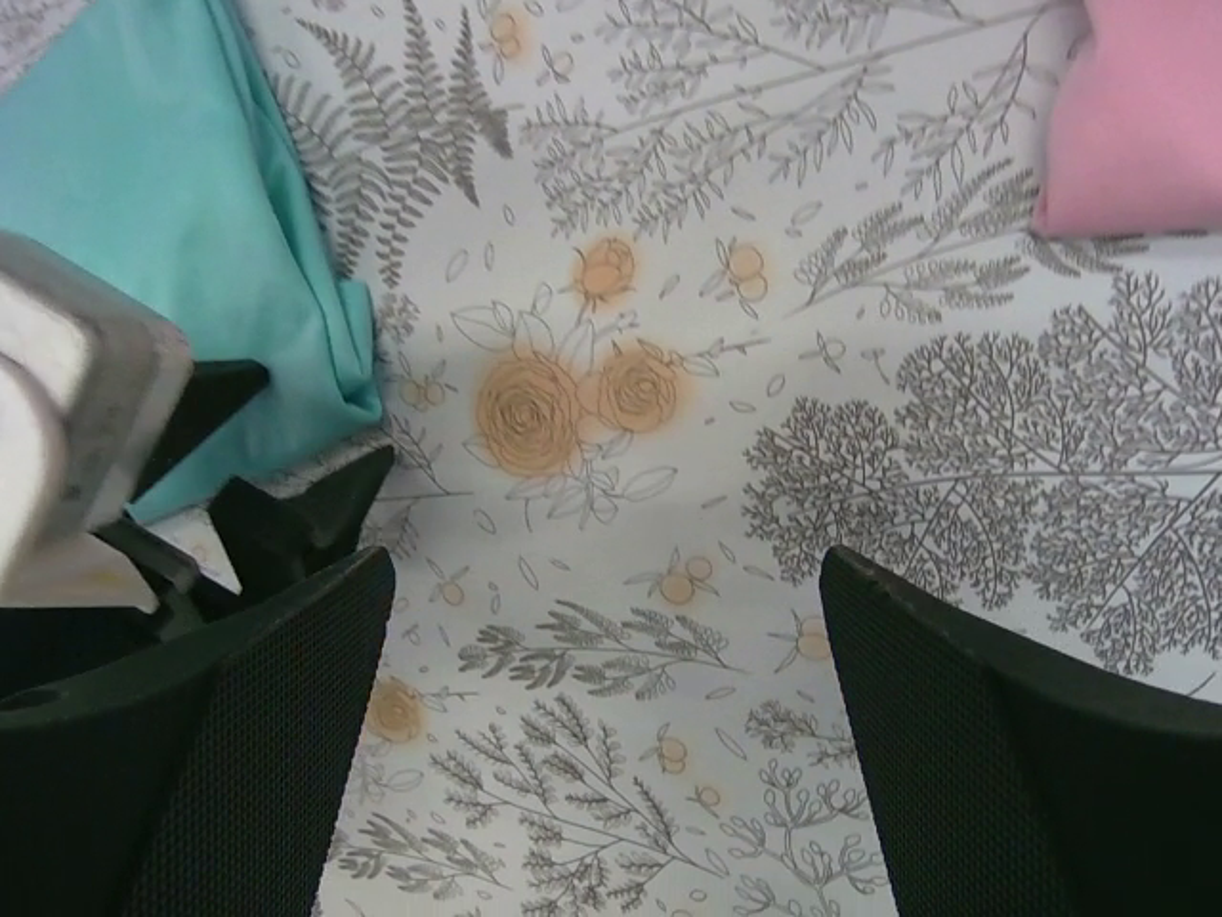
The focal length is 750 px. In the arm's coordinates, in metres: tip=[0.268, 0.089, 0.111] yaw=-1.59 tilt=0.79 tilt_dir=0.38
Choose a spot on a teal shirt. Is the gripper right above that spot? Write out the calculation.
Teal shirt: at (172, 191)
Spot straight below the gripper: (722, 481)
Error right in the image ≈ -0.196 m
Error up in the image ≈ 0.098 m
Image right, in the arm's axes = (cos(yaw), sin(yaw)) = (cos(-1.59), sin(-1.59)) = (-0.019, -1.000)
Image up, in the arm's axes = (-sin(yaw), cos(yaw)) = (1.000, -0.019)
Move = error right * image right + error up * image up = -0.196 * (-0.019, -1.000) + 0.098 * (1.000, -0.019) = (0.102, 0.194) m
Target = tip + move = (0.268, 0.089) + (0.102, 0.194) = (0.370, 0.283) m
Distance to move = sqrt(0.102^2 + 0.194^2) = 0.219 m
Lined up (within 0.02 m)? 0.219 >= 0.02, so no
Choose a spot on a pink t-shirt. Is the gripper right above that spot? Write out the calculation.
Pink t-shirt: at (1146, 115)
Spot straight below the gripper: (722, 481)
Error right in the image ≈ 0.100 m
Error up in the image ≈ 0.093 m
Image right, in the arm's axes = (cos(yaw), sin(yaw)) = (cos(-1.59), sin(-1.59)) = (-0.019, -1.000)
Image up, in the arm's axes = (-sin(yaw), cos(yaw)) = (1.000, -0.019)
Move = error right * image right + error up * image up = 0.100 * (-0.019, -1.000) + 0.093 * (1.000, -0.019) = (0.091, -0.102) m
Target = tip + move = (0.268, 0.089) + (0.091, -0.102) = (0.359, -0.013) m
Distance to move = sqrt(0.091^2 + (-0.102)^2) = 0.137 m
Lined up (within 0.02 m)? 0.137 >= 0.02, so no
